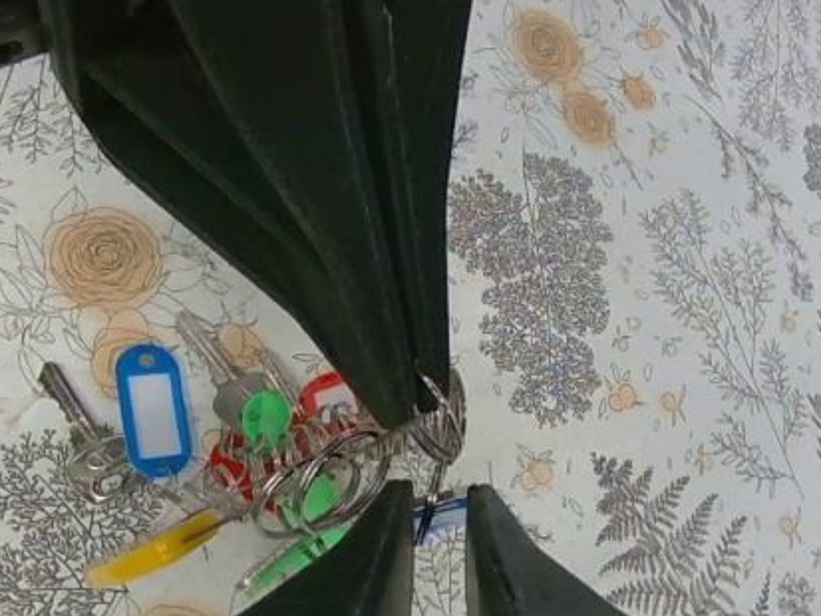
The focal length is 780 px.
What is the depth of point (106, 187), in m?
0.288
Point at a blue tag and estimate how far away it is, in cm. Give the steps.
Position in the image: (150, 382)
Endpoints: (144, 343), (163, 475)
Span in pixels = √((163 − 144)² + (475 − 343)²) = 133 px
Physical span ≈ 4.8 cm
Depth = focal length × physical span / span in pixels = 780 × 4.8 / 133 = 28.2 cm
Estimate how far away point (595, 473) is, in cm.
34.5
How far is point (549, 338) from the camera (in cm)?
35.0
